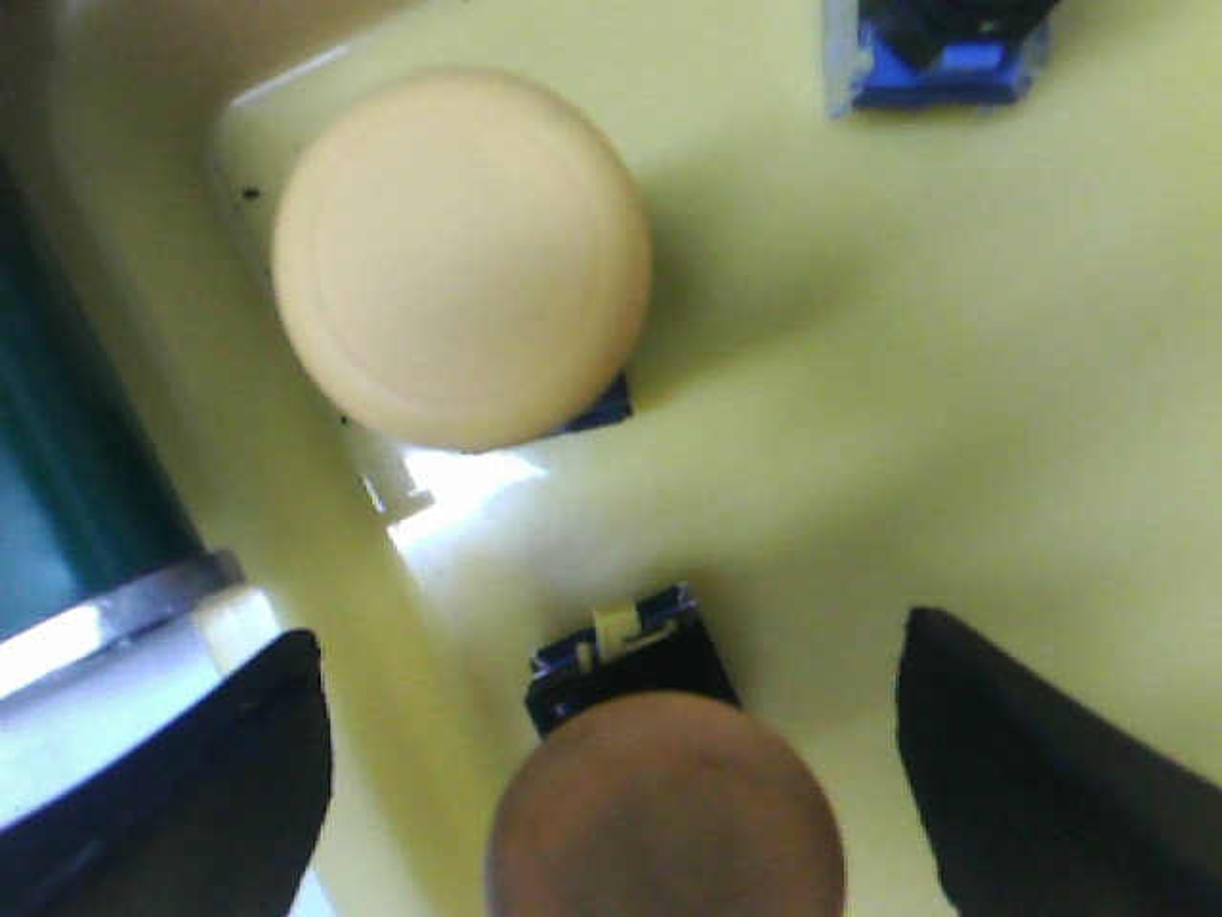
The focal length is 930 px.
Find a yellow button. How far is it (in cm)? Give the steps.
Position in the image: (461, 249)
Endpoints: (294, 347), (630, 179)
Size in the image = √((630 − 294)² + (347 − 179)²) = 376 px
Physical size ≈ 3.9 cm
Depth = focal length × physical size / size in the image = 930 × 3.9 / 376 = 9.6 cm
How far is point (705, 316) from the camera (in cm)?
17.1
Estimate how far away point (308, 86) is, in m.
0.173
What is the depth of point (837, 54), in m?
0.160
